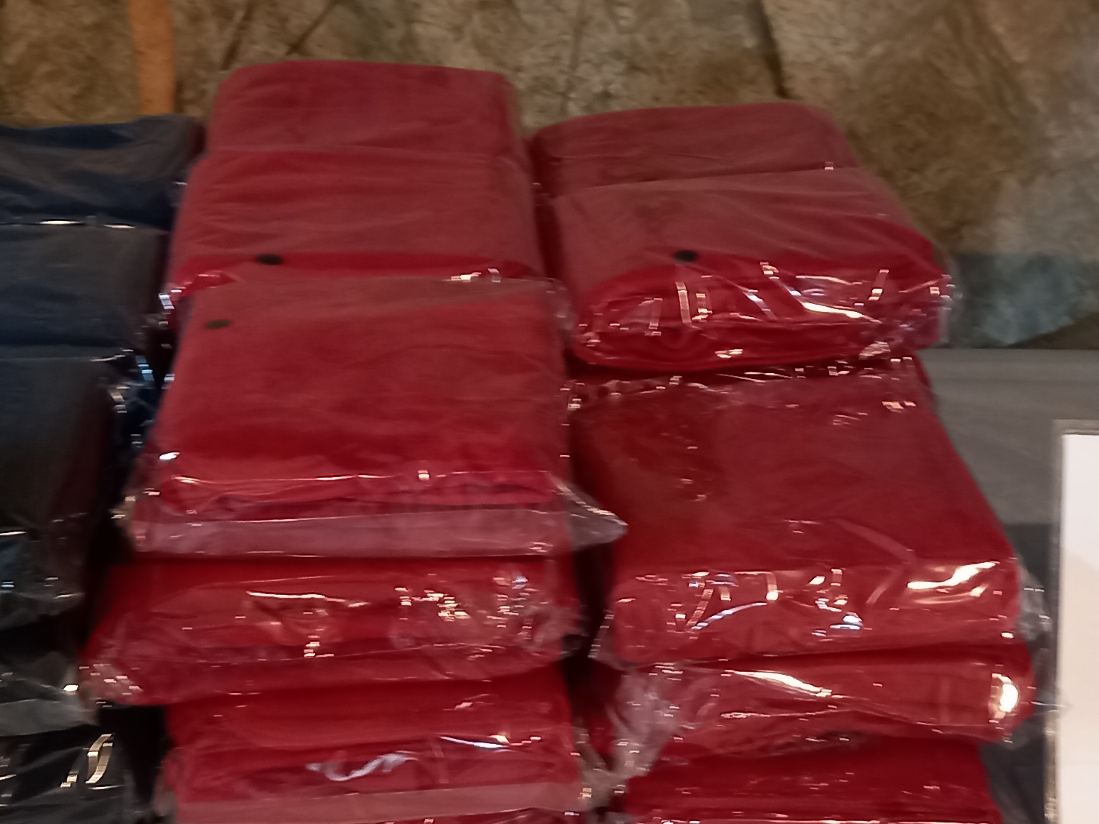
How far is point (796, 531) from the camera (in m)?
1.03
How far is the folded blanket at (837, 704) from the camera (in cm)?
106.5
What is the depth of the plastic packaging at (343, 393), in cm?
101.1
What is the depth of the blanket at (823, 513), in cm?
105.5
